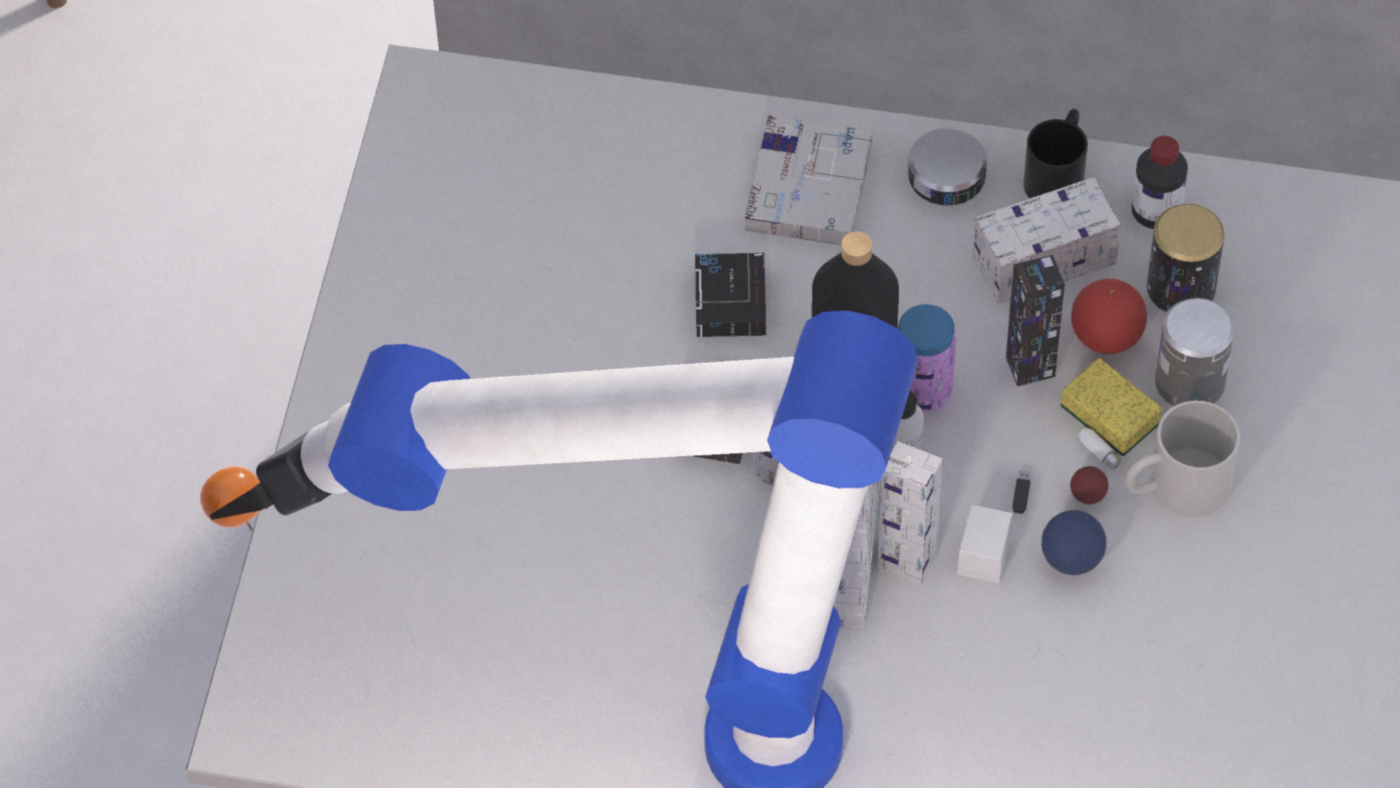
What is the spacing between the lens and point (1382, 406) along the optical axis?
4.32 m

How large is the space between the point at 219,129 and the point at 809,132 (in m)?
1.19

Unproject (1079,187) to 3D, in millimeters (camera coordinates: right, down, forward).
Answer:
(405, -221, 4388)

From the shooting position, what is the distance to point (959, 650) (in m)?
4.17

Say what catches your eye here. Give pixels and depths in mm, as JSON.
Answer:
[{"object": "box", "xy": [808, 180], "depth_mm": 4457}]

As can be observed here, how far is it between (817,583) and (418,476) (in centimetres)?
37.6

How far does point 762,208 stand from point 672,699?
59.6 centimetres

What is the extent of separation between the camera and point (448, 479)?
428.7 cm

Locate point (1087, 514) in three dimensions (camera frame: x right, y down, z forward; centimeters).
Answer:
(39.5, 12.3, 418.5)

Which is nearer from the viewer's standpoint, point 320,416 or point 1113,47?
point 320,416

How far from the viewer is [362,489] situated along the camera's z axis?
3760 mm

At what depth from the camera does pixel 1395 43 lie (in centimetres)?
462.3

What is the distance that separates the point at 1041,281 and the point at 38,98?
1.77m

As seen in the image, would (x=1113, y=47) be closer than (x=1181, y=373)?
No

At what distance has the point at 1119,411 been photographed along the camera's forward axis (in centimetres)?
428.2

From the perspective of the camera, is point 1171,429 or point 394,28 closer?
point 1171,429

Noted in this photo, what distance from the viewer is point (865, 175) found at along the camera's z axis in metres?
4.49

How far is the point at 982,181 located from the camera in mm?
4462
